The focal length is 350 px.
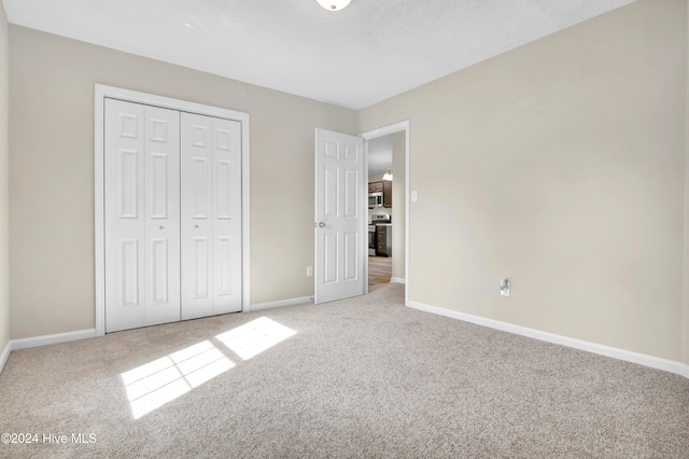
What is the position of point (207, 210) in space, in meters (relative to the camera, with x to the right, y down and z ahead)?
(-1.38, -0.19, 3.51)

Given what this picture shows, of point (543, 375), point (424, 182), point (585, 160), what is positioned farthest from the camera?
point (424, 182)

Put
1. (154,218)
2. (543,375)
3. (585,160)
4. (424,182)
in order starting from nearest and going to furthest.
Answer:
1. (543,375)
2. (585,160)
3. (154,218)
4. (424,182)

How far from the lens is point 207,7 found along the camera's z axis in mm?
2416

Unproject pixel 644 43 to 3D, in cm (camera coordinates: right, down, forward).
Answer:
(201, -125, 234)

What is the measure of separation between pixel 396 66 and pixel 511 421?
301 centimetres

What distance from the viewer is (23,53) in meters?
2.66

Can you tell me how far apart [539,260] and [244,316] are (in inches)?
110

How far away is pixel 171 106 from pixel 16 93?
1077mm

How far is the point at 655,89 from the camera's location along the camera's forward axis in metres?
2.30

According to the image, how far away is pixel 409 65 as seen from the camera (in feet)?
10.9

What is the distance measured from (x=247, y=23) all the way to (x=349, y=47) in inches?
33.7

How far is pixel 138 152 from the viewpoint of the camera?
3.12 metres

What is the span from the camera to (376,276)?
617cm

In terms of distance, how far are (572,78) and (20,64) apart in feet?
13.8

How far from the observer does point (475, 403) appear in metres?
1.85

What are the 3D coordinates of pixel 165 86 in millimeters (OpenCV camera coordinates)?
(-1679, -1336, 3270)

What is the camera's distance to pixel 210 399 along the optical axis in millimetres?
1883

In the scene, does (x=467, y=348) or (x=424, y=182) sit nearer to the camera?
(x=467, y=348)

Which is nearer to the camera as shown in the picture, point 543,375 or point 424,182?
point 543,375

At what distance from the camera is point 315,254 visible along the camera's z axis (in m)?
4.05

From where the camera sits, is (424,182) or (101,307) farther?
(424,182)

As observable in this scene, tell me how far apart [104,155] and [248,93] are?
5.02 ft
